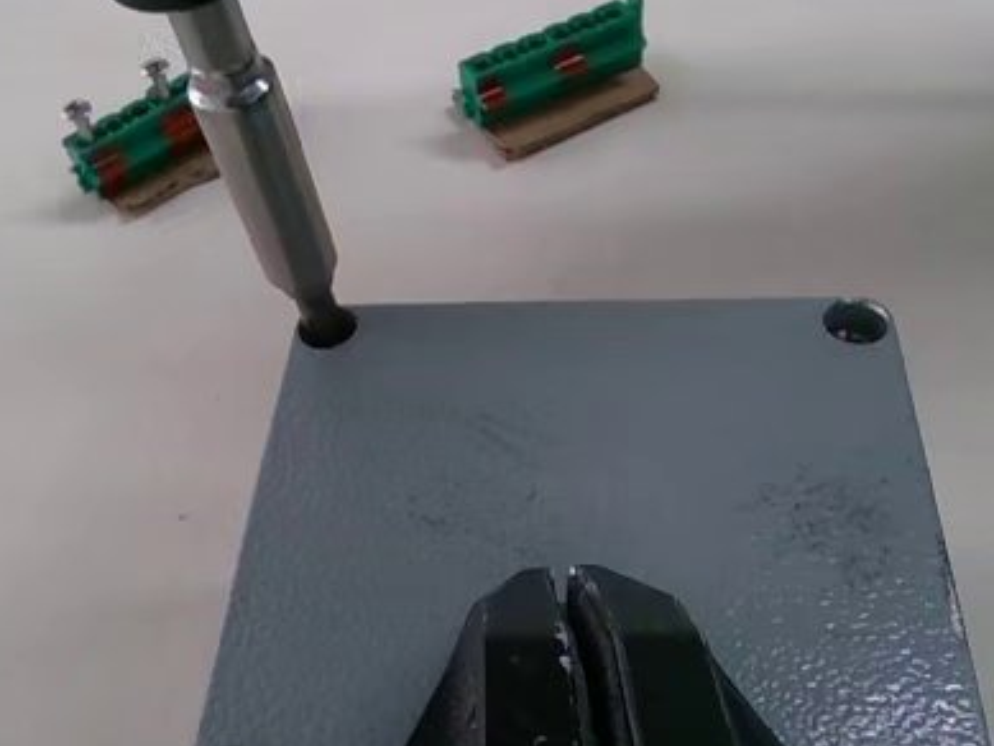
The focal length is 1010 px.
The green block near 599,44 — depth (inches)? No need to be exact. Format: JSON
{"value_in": 9}
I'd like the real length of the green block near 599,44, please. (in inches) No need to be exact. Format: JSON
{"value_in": 2}
